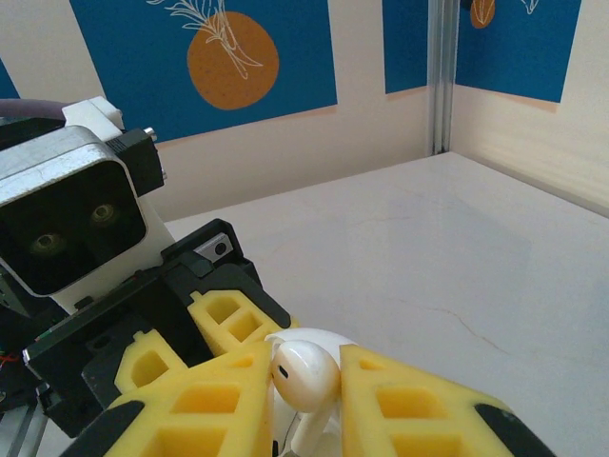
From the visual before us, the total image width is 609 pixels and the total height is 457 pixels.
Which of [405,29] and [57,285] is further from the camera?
[405,29]

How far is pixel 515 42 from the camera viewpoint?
0.611 metres

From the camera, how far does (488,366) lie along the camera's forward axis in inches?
13.17

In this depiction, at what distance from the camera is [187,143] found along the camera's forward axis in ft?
2.284

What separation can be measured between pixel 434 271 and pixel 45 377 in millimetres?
413

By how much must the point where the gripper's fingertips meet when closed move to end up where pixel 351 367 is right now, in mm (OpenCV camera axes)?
(9, -5, -17)

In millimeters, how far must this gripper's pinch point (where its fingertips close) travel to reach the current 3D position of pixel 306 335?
14

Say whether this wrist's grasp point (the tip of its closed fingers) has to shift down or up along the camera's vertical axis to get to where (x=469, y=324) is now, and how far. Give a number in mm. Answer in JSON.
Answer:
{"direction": "down", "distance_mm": 64}

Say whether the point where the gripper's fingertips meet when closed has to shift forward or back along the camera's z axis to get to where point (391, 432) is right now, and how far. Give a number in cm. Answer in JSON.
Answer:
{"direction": "back", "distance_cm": 3.8}

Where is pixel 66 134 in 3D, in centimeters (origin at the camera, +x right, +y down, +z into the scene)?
(-7.2, -2.9, 11.3)

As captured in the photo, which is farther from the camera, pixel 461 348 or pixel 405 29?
pixel 405 29

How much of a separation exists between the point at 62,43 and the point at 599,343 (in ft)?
2.600

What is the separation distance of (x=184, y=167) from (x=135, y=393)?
0.693 m

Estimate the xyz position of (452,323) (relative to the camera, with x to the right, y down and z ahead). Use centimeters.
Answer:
(15.4, 9.7, 38.3)

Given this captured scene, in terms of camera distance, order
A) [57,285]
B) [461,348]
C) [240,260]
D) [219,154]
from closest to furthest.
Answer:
[57,285] < [240,260] < [461,348] < [219,154]

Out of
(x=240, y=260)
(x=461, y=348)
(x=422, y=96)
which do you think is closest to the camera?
(x=240, y=260)

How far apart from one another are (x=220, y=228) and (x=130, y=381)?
8.1 centimetres

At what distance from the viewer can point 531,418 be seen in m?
0.289

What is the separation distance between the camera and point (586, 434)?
0.274 meters

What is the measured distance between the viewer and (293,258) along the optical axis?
524 millimetres

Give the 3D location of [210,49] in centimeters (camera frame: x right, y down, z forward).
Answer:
(-15.8, -30.9, 63.9)

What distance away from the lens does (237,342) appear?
0.424ft

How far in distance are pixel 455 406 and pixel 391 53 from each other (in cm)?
78.8

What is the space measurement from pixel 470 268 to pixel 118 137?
16.91 inches

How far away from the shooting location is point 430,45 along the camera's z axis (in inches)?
29.45

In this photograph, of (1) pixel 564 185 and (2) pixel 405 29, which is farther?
(2) pixel 405 29

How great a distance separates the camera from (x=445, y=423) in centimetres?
5.8
